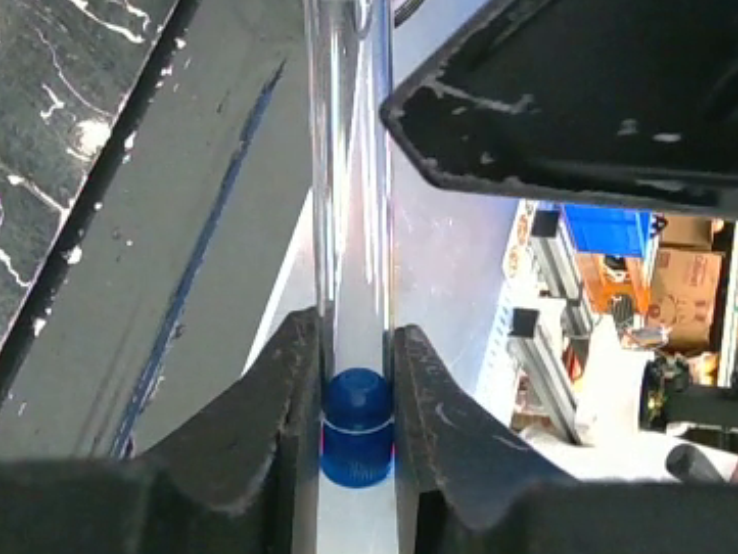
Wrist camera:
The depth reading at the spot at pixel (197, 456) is 8.3 cm.
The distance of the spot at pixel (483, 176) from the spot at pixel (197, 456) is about 4.3 cm.
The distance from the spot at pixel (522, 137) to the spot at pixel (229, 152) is 28.8 cm.
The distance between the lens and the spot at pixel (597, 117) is 8.3 cm.
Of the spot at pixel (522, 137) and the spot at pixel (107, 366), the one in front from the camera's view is the spot at pixel (522, 137).
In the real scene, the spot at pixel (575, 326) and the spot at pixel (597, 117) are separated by 91.5 cm, point to point.
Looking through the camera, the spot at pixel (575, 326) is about 96.6 cm away.
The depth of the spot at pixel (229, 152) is 36.0 cm.
